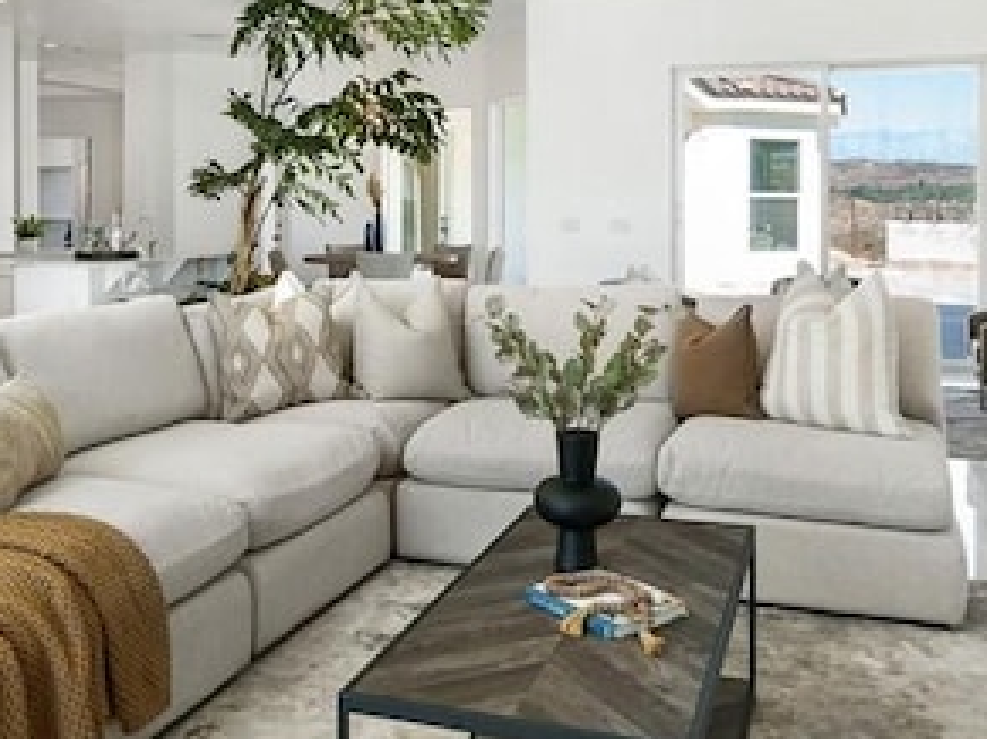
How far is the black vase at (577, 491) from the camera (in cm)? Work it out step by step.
Opposite edges: (555, 433), (596, 566)
Real size ~ 30.6 cm
Apparent size = sqrt((596 - 555)**2 + (566 - 433)**2) = 139 px
Focal length ~ 1130 px
Distance from the camera = focal length * real size / apparent size = 1130 * 30.6 / 139 = 248.8 cm
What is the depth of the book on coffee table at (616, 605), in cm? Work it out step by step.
Opposite edges: (527, 586), (685, 619)
Real size ~ 30.6 cm
Apparent size = sqrt((685 - 527)**2 + (619 - 586)**2) = 161 px
Distance from the camera = focal length * real size / apparent size = 1130 * 30.6 / 161 = 214.8 cm
